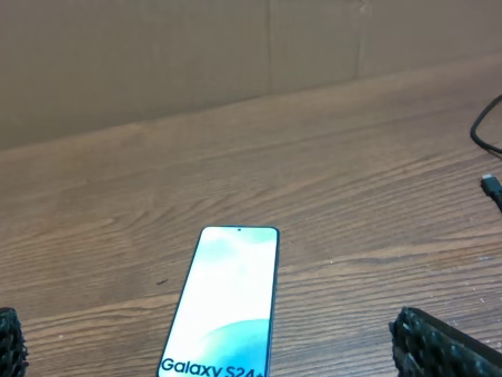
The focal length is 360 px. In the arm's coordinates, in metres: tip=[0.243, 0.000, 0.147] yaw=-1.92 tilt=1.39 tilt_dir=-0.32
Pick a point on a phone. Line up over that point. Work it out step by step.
Phone: pixel (213, 365)
Where the gripper would land: below the picture
Offset right in the picture ≈ -0.011 m
Offset up in the picture ≈ 0.072 m
Picture right, in the arm's axes = (cos(yaw), sin(yaw)) = (cos(-1.92), sin(-1.92)) = (-0.342, -0.940)
Picture up, in the arm's axes = (-sin(yaw), cos(yaw)) = (0.940, -0.342)
Move = offset right × picture right + offset up × picture up = -0.011 × (-0.342, -0.940) + 0.072 × (0.940, -0.342) = (0.071, -0.014) m
Target = tip + move = (0.243, 0.000) + (0.071, -0.014) = (0.314, -0.014) m
Length of the move = √(0.071² + (-0.014)²) = 0.072 m
Lined up already (within 0.02 m)? 0.072 ≥ 0.02, so no
